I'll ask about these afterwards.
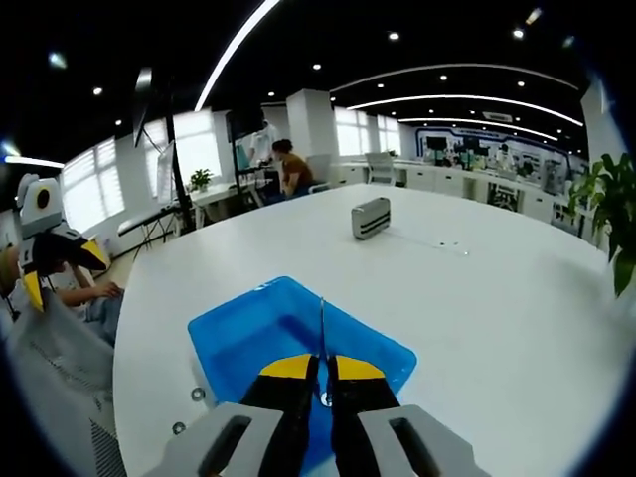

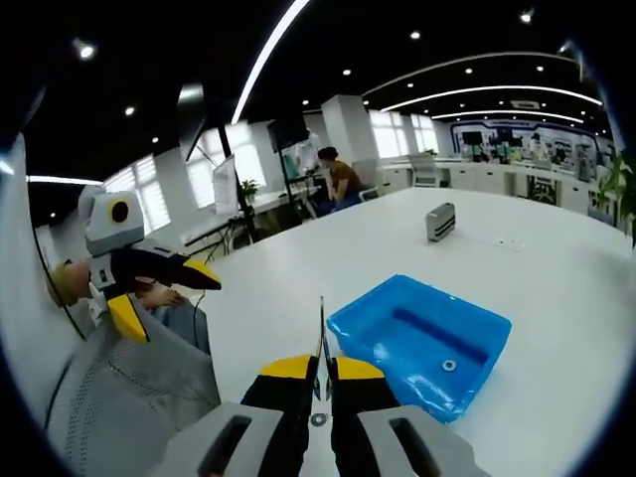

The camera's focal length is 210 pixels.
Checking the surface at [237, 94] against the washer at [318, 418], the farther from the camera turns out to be the surface at [237, 94].
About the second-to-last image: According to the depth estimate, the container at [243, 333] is 204mm from the camera.
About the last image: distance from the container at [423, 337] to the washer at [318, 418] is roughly 149mm
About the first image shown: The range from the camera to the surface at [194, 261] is 412mm.
